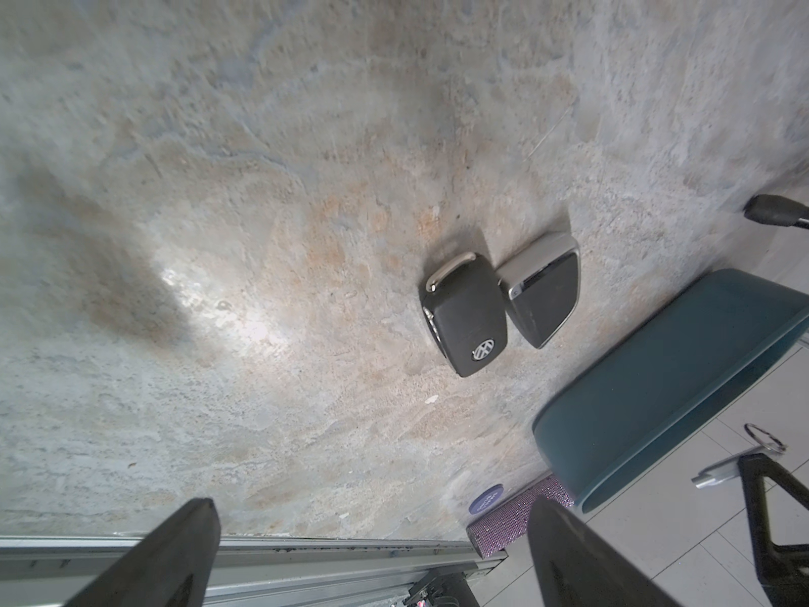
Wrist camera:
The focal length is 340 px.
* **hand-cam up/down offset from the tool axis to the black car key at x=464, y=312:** 3 cm up
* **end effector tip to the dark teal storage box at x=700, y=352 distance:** 29 cm
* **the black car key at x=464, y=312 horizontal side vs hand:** Right
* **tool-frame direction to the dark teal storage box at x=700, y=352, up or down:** Down
